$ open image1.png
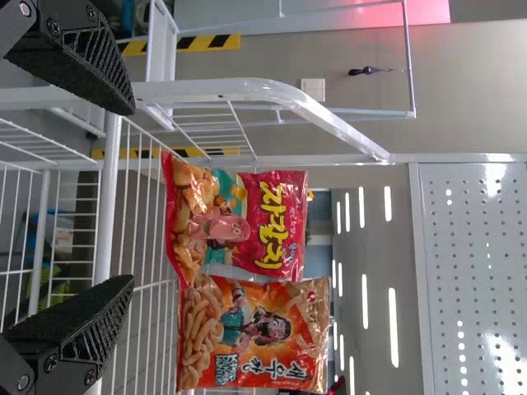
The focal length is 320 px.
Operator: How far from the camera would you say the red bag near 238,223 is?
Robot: 1.4 ft.
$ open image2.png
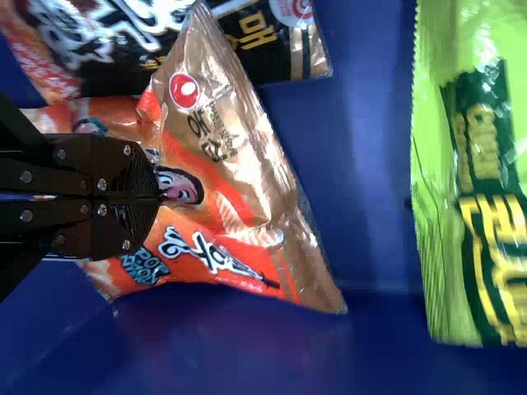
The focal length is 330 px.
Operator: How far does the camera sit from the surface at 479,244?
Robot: 0.4 ft.
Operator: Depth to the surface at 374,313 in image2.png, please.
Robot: 0.6 ft.
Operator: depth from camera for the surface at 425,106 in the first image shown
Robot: 5.0 ft.
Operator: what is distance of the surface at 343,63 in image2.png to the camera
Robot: 0.5 ft.
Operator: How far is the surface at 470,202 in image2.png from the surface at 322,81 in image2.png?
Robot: 0.3 ft.
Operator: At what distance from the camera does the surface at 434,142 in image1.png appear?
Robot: 4.9 ft.
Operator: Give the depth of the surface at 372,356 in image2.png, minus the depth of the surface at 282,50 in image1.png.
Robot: -4.9 ft.
